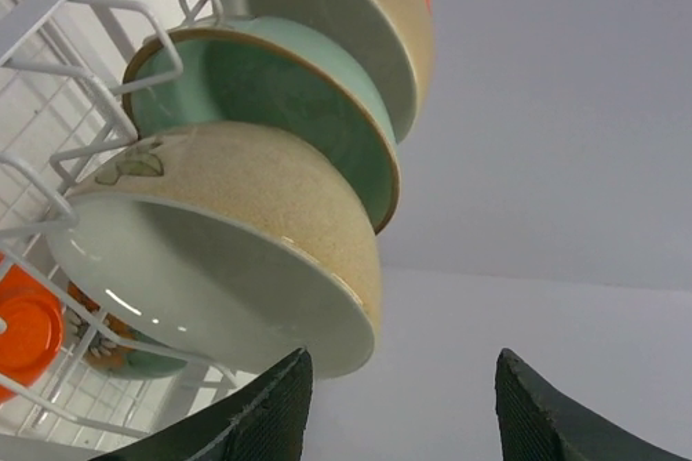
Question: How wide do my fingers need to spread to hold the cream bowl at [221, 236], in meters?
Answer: 0.094 meters wide.

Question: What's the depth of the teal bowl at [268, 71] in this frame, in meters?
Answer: The teal bowl at [268, 71] sits about 0.223 meters away.

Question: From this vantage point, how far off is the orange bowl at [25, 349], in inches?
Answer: Maybe 12.3 inches.

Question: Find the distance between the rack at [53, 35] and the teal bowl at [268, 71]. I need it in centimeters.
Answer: I get 30.1 centimeters.

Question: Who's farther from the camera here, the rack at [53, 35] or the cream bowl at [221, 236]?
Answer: The rack is farther.

